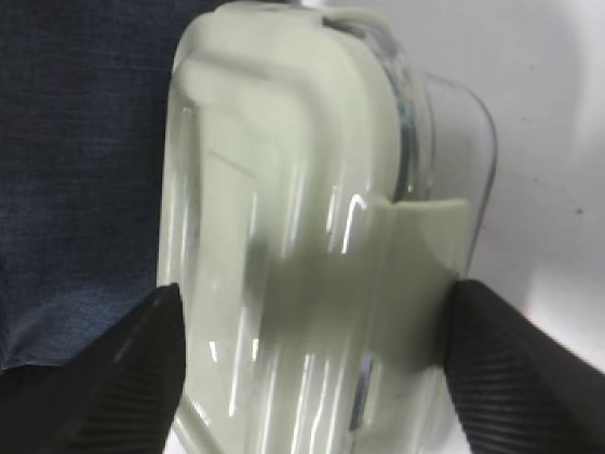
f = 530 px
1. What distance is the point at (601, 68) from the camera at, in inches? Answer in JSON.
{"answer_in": 4.5}
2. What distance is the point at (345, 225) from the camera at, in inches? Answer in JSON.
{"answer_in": 4.0}
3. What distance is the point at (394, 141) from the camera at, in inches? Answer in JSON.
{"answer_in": 3.8}
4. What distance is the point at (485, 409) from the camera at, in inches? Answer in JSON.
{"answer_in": 3.9}
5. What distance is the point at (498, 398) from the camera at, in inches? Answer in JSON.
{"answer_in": 3.7}
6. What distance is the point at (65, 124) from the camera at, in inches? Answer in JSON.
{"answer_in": 7.1}
